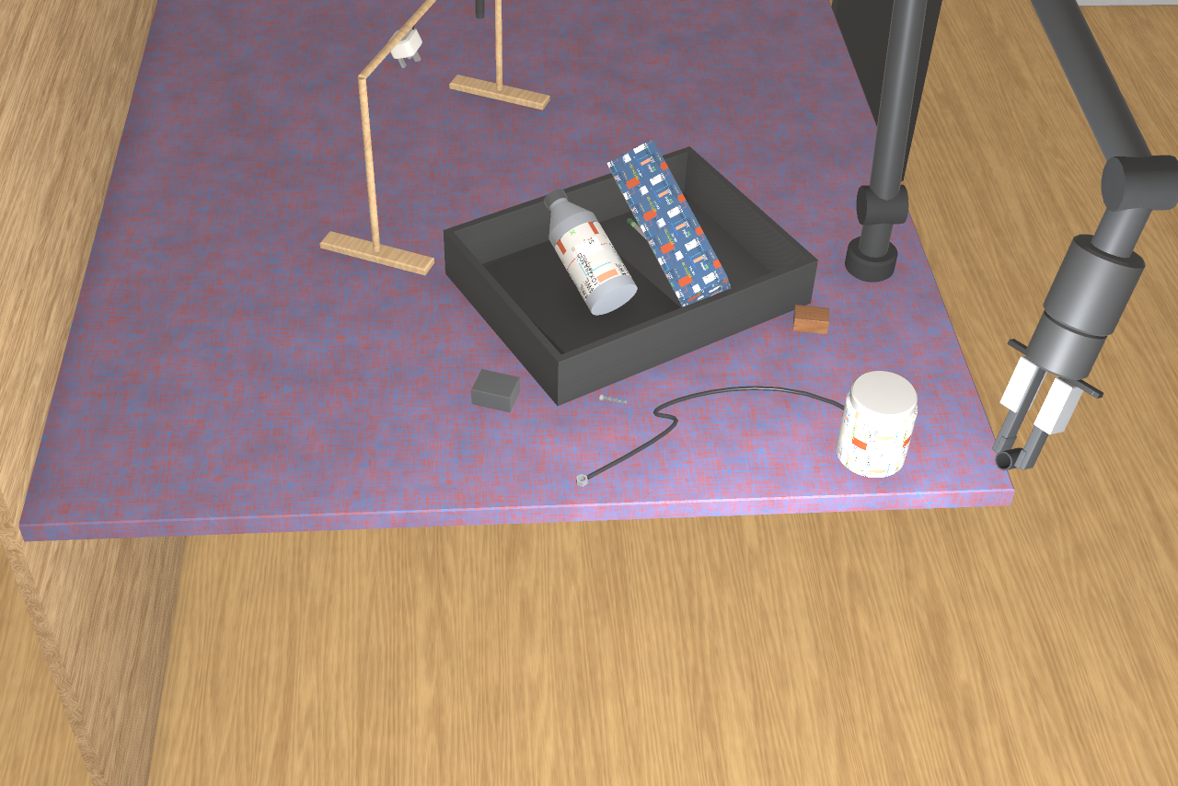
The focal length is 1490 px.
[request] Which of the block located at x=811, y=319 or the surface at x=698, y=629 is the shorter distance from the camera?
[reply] the block located at x=811, y=319
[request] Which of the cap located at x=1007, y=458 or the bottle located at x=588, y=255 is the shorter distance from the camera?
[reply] the cap
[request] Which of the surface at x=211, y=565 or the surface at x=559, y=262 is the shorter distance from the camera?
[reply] the surface at x=559, y=262
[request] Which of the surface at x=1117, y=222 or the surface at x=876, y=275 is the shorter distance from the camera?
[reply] the surface at x=1117, y=222
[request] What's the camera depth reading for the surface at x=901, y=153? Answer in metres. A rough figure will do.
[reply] about 1.9 metres
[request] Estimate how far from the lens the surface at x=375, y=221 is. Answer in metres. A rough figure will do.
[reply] about 2.0 metres
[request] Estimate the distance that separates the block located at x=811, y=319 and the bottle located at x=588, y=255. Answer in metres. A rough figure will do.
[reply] about 0.3 metres
